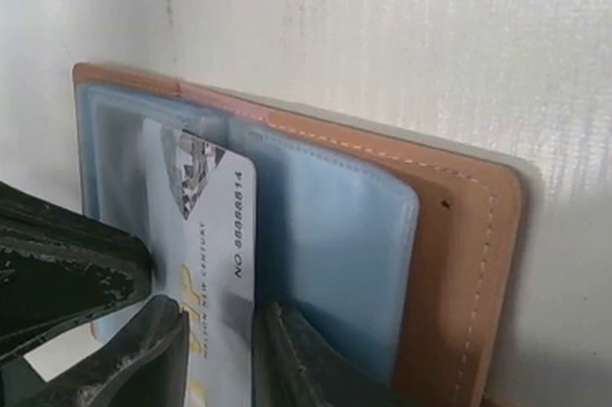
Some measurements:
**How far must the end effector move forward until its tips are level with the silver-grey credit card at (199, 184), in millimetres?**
26

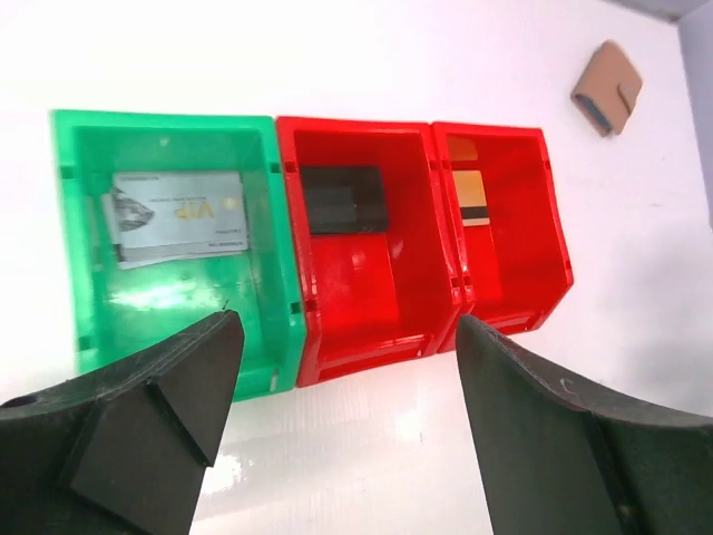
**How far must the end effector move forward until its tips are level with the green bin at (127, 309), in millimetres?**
79

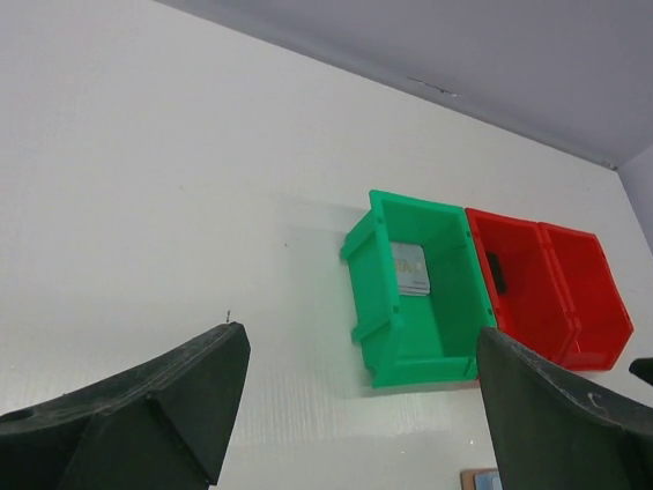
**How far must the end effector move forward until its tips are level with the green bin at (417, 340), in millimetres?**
162

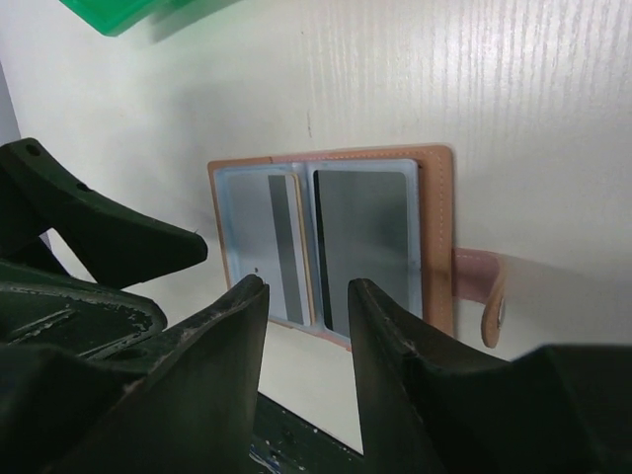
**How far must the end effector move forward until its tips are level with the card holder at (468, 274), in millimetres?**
6

